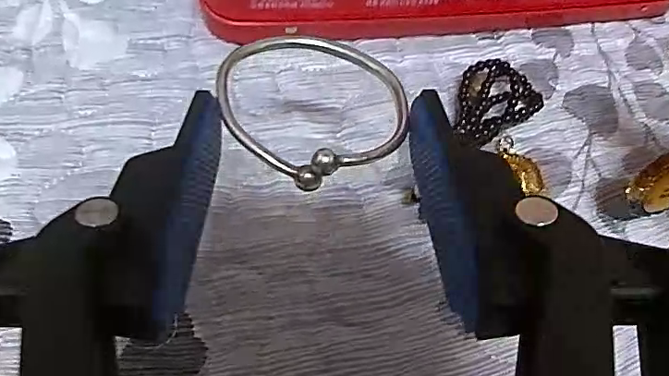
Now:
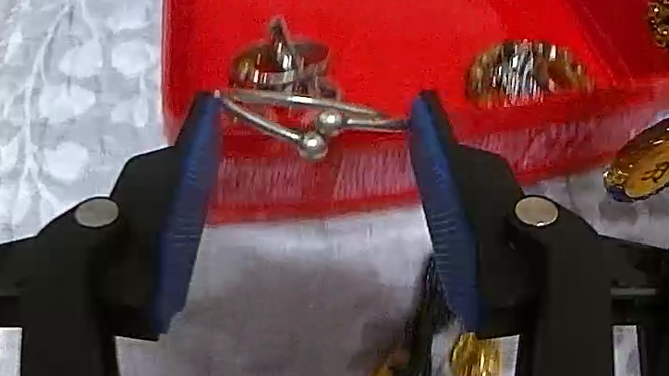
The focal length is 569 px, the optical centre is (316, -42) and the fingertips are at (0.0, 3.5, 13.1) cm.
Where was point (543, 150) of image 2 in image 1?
out of view
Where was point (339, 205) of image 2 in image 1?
[372, 17]
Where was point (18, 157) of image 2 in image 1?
out of view
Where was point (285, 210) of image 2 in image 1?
[313, 18]
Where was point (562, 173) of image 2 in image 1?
[585, 7]
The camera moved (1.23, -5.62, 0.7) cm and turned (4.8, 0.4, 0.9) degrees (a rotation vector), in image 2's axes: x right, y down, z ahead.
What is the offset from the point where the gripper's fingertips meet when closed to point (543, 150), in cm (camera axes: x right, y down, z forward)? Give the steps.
Match in image 1: out of view, so can't triangulate
Depth by eye ≈ 21.7 cm
Right of the camera ≈ 9.6 cm
Down from the camera ≈ 8.1 cm
From the fingertips = (right, down, depth) − fingertips = (9.6, 8.1, 21.7) − (0.0, 3.5, 13.1) = (9.6, 4.6, 8.6) cm
Between the fingers? no
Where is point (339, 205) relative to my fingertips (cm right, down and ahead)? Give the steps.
Match in image 1: (372, 17)
Lens distortion: too large to triangulate
Depth by eye ≈ 21.1 cm
Right of the camera ≈ 0.9 cm
Down from the camera ≈ 9.8 cm
From the fingertips = (right, down, depth) − fingertips = (0.9, 9.8, 21.1) − (0.0, 3.5, 13.1) = (0.9, 6.3, 8.0) cm
Between the fingers? no
